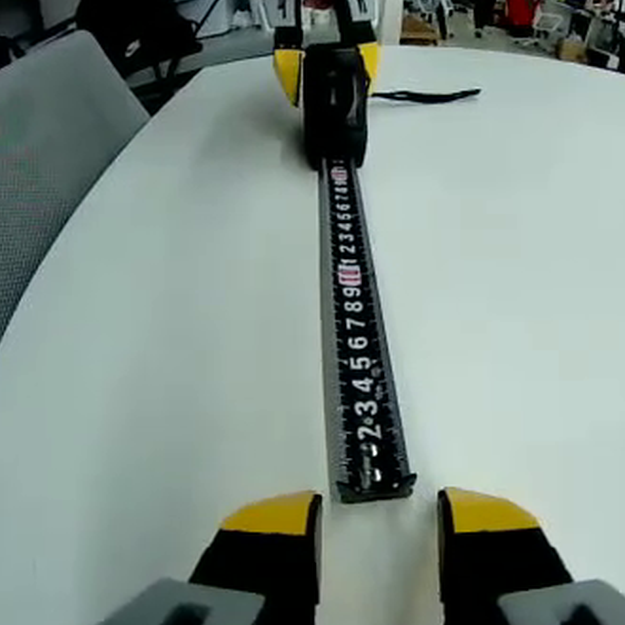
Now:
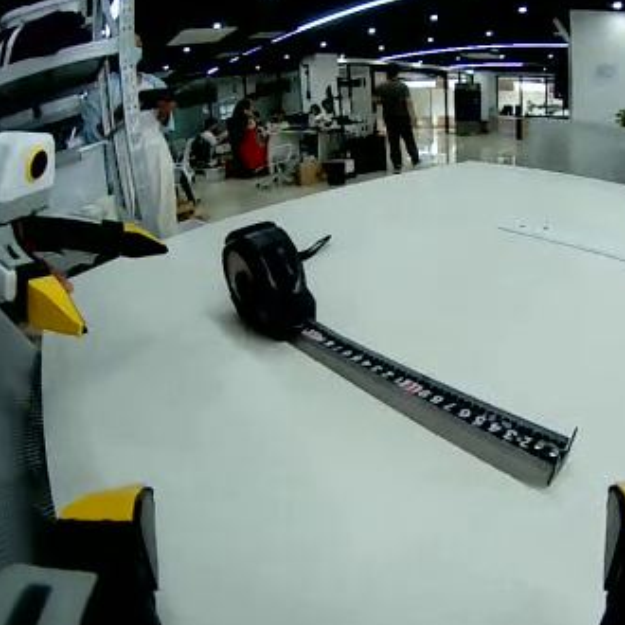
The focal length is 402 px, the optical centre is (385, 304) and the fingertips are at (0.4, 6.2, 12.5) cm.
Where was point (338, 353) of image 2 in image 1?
[336, 202]
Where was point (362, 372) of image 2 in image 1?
[331, 233]
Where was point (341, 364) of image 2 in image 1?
[326, 215]
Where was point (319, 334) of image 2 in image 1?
[345, 177]
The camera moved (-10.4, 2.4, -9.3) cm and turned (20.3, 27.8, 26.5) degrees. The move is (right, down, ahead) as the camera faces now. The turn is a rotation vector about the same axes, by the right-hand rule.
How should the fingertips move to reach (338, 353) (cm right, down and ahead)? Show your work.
Same point in image 1: (336, 202)
Lens distortion: small
Corrected for the turn = (336, 202) rotated by (-20.3, -27.8, -26.5) degrees = (98, 430)
Parallax in x = 98 - 338 = -240 px
Pixels from centre = 98 - 385 = -287 px
Depth = (focal length × move right - pixels from centre × move ahead) / parallax = (402 × (-10.4) - (-287) × (-9.3)) / (-240) = (-4180.8 - 2669.1) / (-240) = -6849.9 / (-240) = 28.5 cm
Right of the camera = (x - centre x) × depth / focal length = (338 - 385) × 28.5 / 402 = -3.3 cm
Down from the camera = (y - centre y) × depth / focal length = (353 - 304) × 28.5 / 402 = 3.5 cm
From the fingertips = (right, down, depth) - fingertips = (-3.3, 3.5, 28.5) - (0.4, 6.2, 12.5) = (-3.7, -2.7, 16.0) cm
Between the fingers? no
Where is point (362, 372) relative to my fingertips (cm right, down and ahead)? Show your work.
Same point in image 1: (331, 233)
Lens distortion: small
Corrected for the turn = (331, 233) rotated by (-20.3, -27.8, -26.5) degrees = (104, 468)
Parallax in x = 104 - 362 = -258 px
Pixels from centre = 104 - 385 = -281 px
Depth = (focal length × move right - pixels from centre × move ahead) / parallax = (402 × (-10.4) - (-281) × (-9.3)) / (-258) = (-4180.8 - 2613.3) / (-258) = -6794.1 / (-258) = 26.3 cm
Right of the camera = (x - centre x) × depth / focal length = (362 - 385) × 26.3 / 402 = -1.5 cm
Down from the camera = (y - centre y) × depth / focal length = (372 - 304) × 26.3 / 402 = 4.4 cm
From the fingertips = (right, down, depth) - fingertips = (-1.5, 4.4, 26.3) - (0.4, 6.2, 12.5) = (-1.9, -1.8, 13.8) cm
Between the fingers? no
